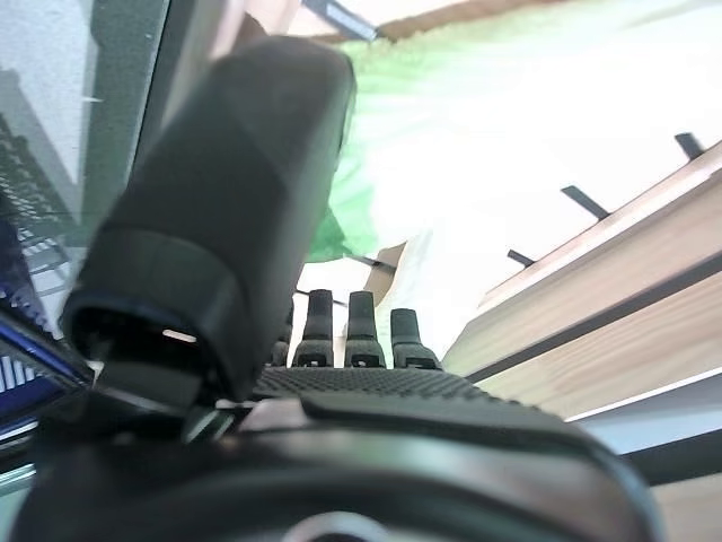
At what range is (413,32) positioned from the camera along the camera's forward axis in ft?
0.59

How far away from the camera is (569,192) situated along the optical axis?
293 millimetres

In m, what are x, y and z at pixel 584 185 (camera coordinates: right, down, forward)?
(0.216, -0.073, 0.288)

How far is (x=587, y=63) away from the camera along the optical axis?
16.1cm

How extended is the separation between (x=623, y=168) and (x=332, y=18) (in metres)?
0.26

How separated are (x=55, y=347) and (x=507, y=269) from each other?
504 mm

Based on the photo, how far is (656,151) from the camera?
26.6 cm

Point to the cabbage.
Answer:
[498,147]

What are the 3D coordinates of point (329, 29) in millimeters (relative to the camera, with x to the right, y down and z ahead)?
(0, -127, 180)

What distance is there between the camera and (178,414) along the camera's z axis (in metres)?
0.05

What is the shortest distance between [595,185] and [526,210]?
0.181 ft

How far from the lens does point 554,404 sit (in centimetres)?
32.3

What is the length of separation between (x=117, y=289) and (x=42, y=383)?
0.65 metres

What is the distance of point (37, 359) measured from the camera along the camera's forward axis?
391mm

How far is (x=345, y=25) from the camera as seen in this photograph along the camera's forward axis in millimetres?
179
